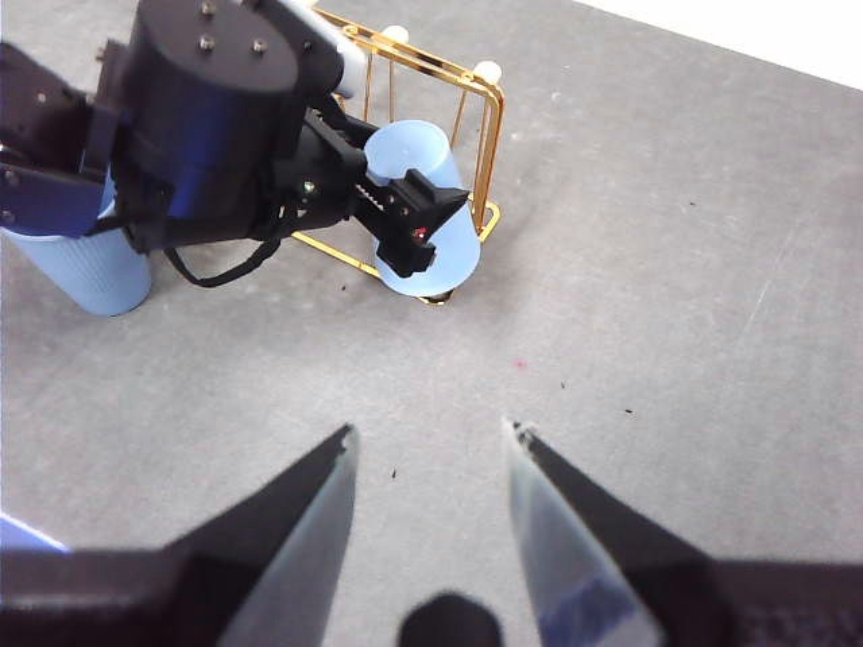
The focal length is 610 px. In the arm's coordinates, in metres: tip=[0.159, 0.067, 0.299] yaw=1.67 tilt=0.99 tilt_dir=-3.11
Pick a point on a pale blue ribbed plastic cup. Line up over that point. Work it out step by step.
Pale blue ribbed plastic cup: pixel (406, 144)
Going straight down, the gripper lands at: (386, 636)
Error right in the image ~ -0.009 m, after correcting for the viewing angle (in raw pixels, the point is right of the landing spot)
Error up in the image ~ 0.258 m
Image right, in the arm's axes = (cos(yaw), sin(yaw)) = (cos(1.67), sin(1.67)) = (-0.099, 0.995)
Image up, in the arm's axes = (-sin(yaw), cos(yaw)) = (-0.995, -0.099)
Move = error right * image right + error up * image up = -0.009 * (-0.099, 0.995) + 0.258 * (-0.995, -0.099) = (-0.256, -0.034) m
Target = tip + move = (0.159, 0.067) + (-0.256, -0.034) = (-0.097, 0.033) m
Length of the move = sqrt((-0.256)**2 + (-0.034)**2) = 0.258 m
Lined up already (within 0.02 m)? 0.258 >= 0.02, so no
